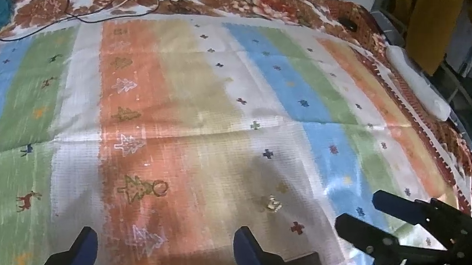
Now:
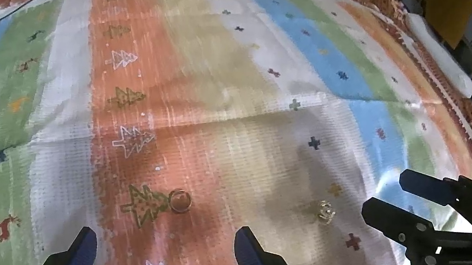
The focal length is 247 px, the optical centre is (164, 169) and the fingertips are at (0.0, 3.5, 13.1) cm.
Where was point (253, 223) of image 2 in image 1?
[213, 207]
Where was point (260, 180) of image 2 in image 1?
[221, 178]
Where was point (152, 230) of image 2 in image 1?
[139, 206]
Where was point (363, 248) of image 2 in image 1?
[306, 233]
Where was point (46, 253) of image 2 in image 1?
[59, 218]
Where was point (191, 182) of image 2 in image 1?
[169, 176]
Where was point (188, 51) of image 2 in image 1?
[175, 82]
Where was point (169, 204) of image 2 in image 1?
[152, 190]
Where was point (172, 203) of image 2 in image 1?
[155, 189]
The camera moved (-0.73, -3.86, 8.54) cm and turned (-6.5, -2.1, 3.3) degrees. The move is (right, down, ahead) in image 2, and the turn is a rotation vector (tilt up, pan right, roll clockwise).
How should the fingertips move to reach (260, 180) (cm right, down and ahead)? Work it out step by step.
Same point in image 1: (221, 178)
Lens distortion: small
Without the rotation = (221, 178) rotated by (6.5, 2.1, -3.3) degrees = (230, 146)
Parallax in y = 146 − 180 = -34 px
Pixels from centre = 146 − 169 = -23 px
Depth = (focal length × move down − pixels from centre × move ahead) / parallax = (247 × (-3.86) − (-23) × 8.54) / (-34) = (-953.42 − (-196.42)) / (-34) = -757 / (-34) = 22.3 cm
Right of the camera ≈ 9.1 cm
Down from the camera ≈ 1.0 cm
From the fingertips = (right, down, depth) − fingertips = (9.1, 1.0, 22.3) − (0.0, 3.5, 13.1) = (9.1, -2.5, 9.2) cm
Would closing now pinch that exact spot? no
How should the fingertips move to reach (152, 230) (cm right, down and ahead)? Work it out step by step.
Same point in image 1: (139, 206)
Lens distortion: small
Without the rotation = (139, 206) rotated by (6.5, 2.1, -3.3) degrees = (150, 179)
Parallax in y = 179 − 230 = -51 px
Pixels from centre = 179 − 169 = 10 px
Depth = (focal length × move down − pixels from centre × move ahead) / parallax = (247 × (-3.86) − 10 × 8.54) / (-51) = (-953.42 − 85.4) / (-51) = -1038.82 / (-51) = 20.4 cm
Right of the camera = (x − centre x) × depth / focal length = (152 − 164) × 20.4 / 247 = -1.0 cm
Down from the camera = (y − centre y) × depth / focal length = (230 − 169) × 20.4 / 247 = 5.0 cm
From the fingertips = (right, down, depth) − fingertips = (-1.0, 5.0, 20.4) − (0.0, 3.5, 13.1) = (-1.0, 1.5, 7.3) cm
Would closing now pinch that exact spot? no
